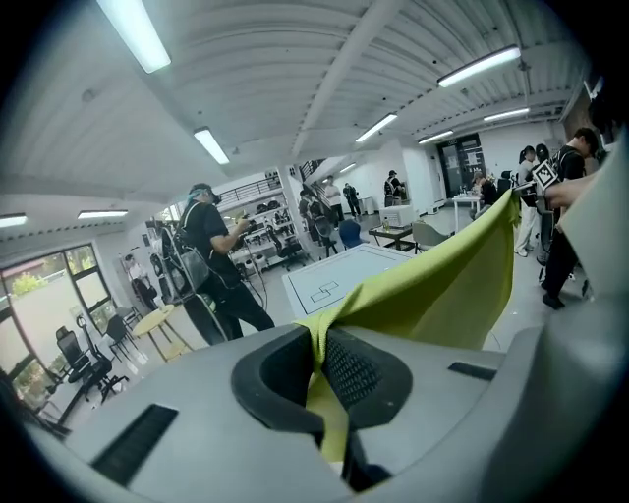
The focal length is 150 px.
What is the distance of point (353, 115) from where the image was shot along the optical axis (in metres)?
2.97

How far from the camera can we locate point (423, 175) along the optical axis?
17.601ft

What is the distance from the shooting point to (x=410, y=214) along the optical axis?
226.4cm

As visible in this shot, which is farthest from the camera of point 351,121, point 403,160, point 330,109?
point 403,160

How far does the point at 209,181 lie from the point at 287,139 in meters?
2.81

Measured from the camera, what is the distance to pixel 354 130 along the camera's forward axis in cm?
389.7

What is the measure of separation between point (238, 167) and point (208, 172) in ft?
3.20

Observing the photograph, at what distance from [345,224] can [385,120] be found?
8.452ft

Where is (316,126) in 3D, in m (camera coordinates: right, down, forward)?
(0.017, -3.158, 3.218)

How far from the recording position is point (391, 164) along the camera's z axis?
5472mm

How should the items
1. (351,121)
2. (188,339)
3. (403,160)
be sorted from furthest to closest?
(403,160) → (351,121) → (188,339)

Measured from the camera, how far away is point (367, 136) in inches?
129.72

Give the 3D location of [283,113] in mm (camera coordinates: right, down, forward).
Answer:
(-650, -2694, 2336)

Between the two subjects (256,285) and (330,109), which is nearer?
(330,109)

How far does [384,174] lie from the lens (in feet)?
19.66

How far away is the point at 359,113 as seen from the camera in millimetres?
2909

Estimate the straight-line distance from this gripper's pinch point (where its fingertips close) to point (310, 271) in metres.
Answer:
1.17

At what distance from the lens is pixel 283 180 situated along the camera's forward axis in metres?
4.74

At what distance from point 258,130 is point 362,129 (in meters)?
3.18

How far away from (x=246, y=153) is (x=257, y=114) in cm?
163.5

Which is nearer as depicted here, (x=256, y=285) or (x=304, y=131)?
(x=304, y=131)

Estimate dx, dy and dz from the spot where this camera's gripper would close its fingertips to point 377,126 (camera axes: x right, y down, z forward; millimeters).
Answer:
(1435, -2933, 2671)

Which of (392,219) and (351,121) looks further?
(351,121)

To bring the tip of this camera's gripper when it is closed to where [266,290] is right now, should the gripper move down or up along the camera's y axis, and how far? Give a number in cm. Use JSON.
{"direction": "down", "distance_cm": 92.1}

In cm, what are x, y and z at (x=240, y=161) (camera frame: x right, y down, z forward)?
(-227.6, -261.9, 383.7)

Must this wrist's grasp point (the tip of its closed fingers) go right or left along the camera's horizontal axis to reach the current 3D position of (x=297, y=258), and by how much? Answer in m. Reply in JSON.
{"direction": "left", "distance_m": 0.587}

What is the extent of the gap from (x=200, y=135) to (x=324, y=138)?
3.69 metres
